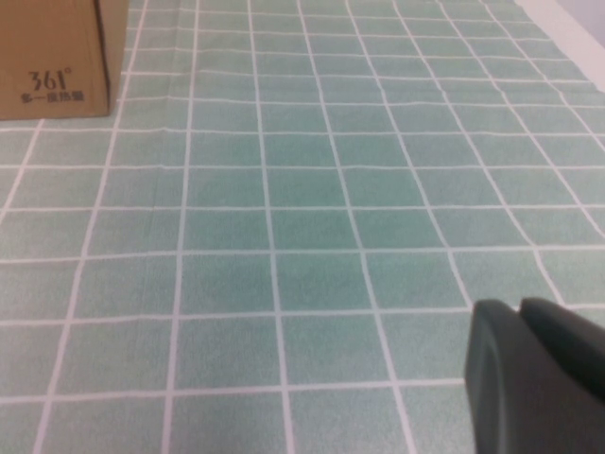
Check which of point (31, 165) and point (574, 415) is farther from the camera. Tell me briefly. That's point (31, 165).
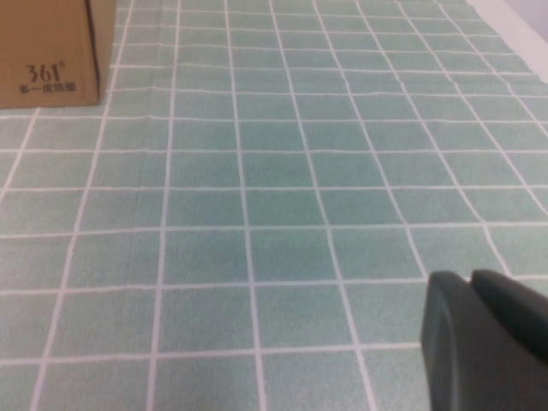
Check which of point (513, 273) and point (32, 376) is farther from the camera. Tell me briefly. That's point (513, 273).
